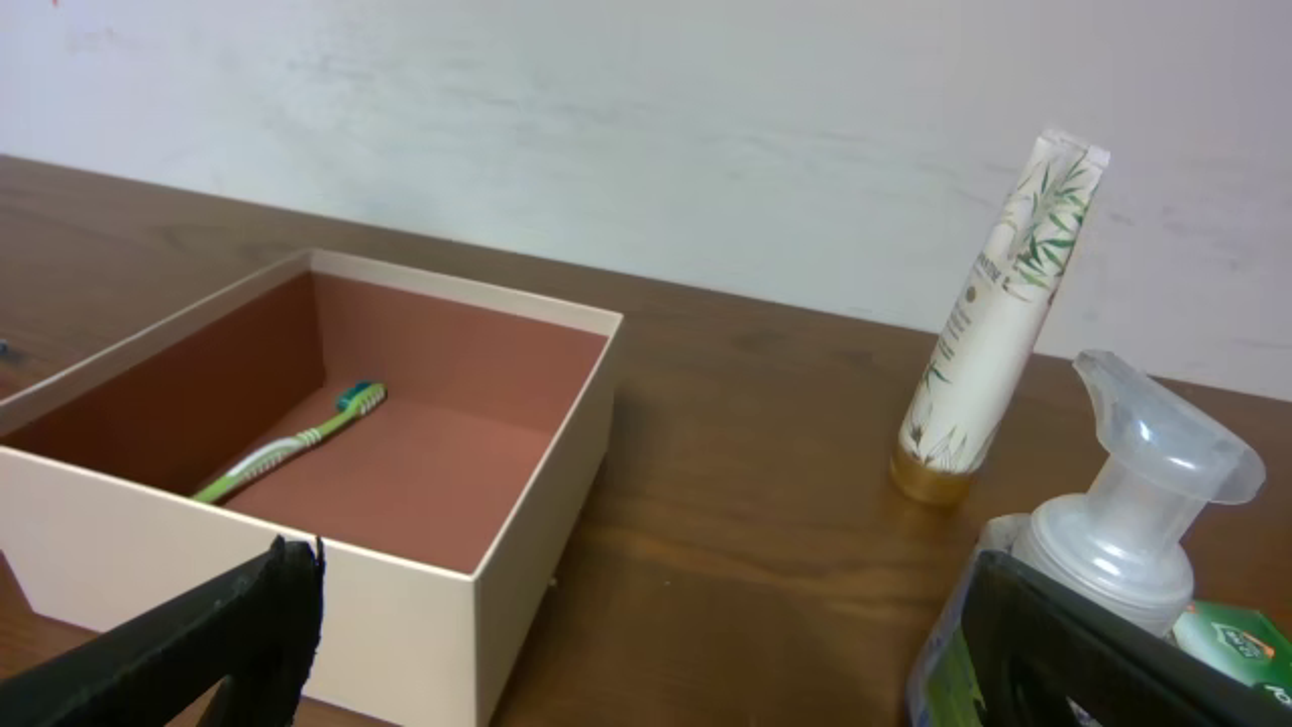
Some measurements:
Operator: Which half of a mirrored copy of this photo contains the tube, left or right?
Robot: left
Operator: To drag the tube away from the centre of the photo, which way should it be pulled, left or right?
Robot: right
